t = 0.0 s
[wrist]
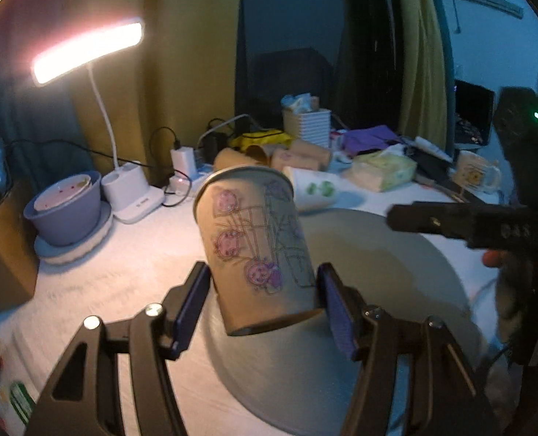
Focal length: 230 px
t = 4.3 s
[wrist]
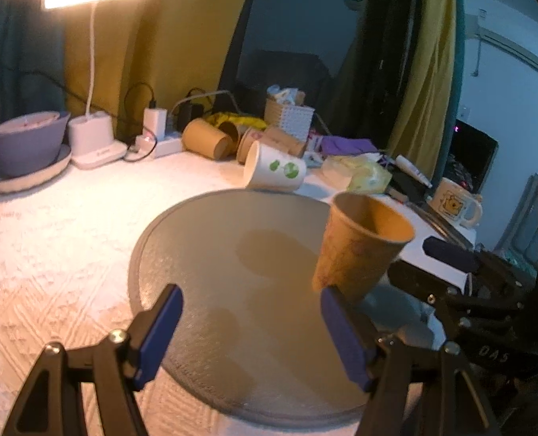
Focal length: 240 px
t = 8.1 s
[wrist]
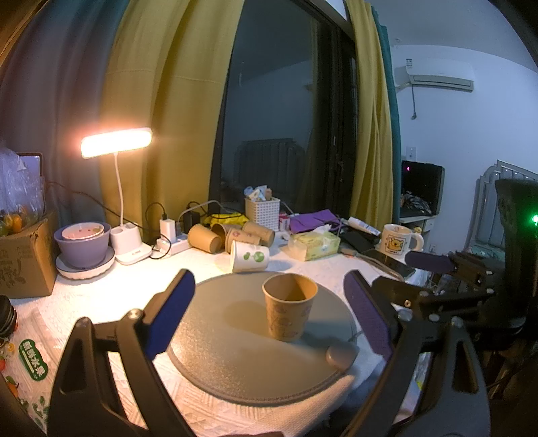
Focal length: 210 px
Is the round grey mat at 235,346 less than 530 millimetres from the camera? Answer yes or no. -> yes
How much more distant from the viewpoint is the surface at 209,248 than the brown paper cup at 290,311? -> 291 millimetres
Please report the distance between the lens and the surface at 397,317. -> 69 millimetres
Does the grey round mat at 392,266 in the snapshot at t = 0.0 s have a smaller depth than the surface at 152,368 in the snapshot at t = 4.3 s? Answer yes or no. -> no
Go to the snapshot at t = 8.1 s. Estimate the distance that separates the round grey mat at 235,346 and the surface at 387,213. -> 1208 millimetres
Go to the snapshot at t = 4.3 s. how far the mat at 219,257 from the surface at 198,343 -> 93 millimetres
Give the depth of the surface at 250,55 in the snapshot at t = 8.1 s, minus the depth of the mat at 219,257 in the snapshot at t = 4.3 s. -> 483 millimetres
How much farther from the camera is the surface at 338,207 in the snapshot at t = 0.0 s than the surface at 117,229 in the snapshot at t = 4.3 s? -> 141 millimetres
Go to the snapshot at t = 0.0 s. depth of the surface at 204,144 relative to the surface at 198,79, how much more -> 70 millimetres
